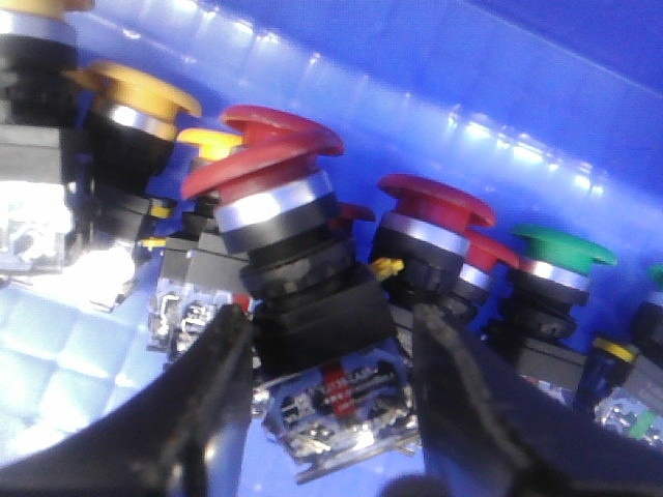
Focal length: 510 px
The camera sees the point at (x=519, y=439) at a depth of 6.7 cm.
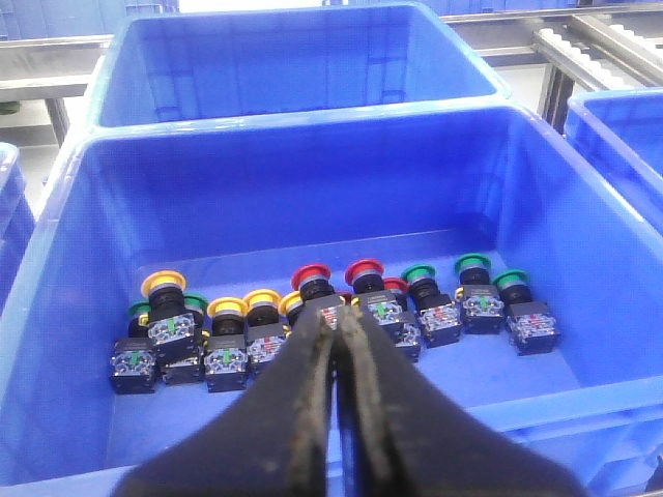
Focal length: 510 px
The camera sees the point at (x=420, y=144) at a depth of 51.3 cm.
